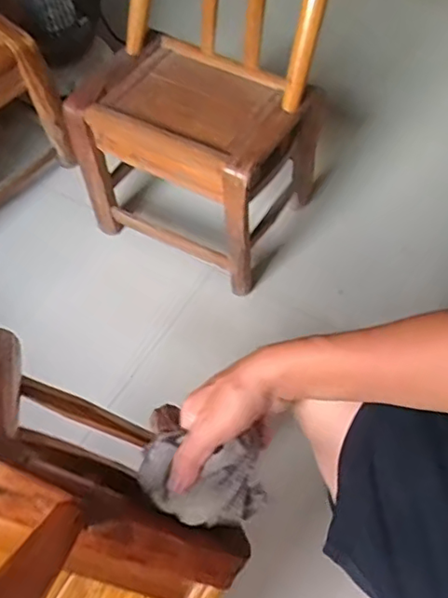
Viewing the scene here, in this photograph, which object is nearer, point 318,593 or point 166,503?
point 166,503

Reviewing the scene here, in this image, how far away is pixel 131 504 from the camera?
1.658ft

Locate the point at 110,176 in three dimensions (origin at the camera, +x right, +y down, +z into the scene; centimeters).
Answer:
(-21.3, -23.3, 109.2)

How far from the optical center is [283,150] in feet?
3.336

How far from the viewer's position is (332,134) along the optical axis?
132.5 centimetres

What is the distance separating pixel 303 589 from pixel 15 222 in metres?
0.868

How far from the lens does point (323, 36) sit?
6.234ft

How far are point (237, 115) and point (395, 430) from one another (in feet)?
2.087

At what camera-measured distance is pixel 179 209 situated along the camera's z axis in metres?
1.211

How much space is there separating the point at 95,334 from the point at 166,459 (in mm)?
678

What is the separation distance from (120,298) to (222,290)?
20.9 centimetres

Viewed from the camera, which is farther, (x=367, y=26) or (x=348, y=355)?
(x=367, y=26)

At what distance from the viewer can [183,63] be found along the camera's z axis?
3.397 feet

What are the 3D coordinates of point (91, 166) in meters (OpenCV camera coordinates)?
(-0.240, -0.244, 1.054)

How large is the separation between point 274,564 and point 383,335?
0.572 m

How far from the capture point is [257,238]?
44.91 inches

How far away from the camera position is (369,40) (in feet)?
6.131

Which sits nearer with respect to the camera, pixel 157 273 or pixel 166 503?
pixel 166 503

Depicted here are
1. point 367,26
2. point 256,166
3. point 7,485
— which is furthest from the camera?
point 367,26

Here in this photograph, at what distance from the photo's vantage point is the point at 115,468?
539mm

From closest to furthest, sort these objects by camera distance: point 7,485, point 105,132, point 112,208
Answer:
point 7,485 < point 105,132 < point 112,208

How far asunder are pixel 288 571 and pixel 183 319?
18.64 inches

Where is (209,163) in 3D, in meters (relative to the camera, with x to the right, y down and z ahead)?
(-0.023, -0.211, 0.891)
